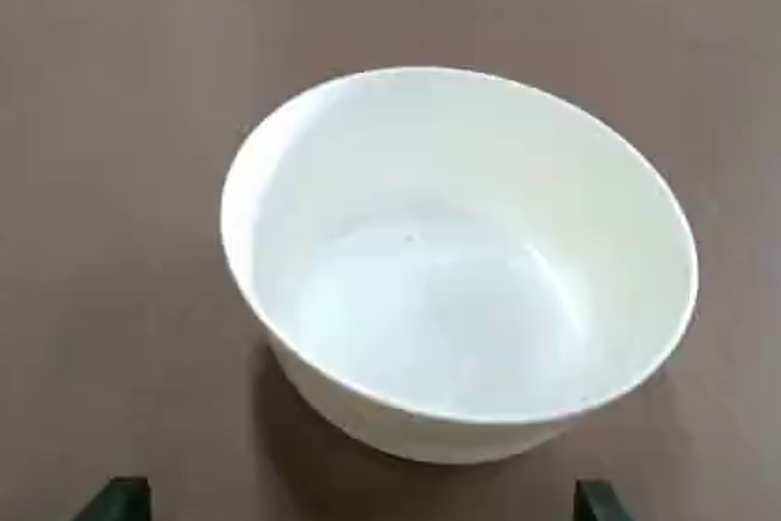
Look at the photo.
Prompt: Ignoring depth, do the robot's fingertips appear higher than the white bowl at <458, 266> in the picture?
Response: No

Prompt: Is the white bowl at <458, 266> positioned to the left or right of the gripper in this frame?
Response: Right

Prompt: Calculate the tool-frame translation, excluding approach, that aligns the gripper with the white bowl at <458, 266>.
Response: 2.4 centimetres right / 3.8 centimetres up

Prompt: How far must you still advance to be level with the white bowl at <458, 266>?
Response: 7.6 centimetres

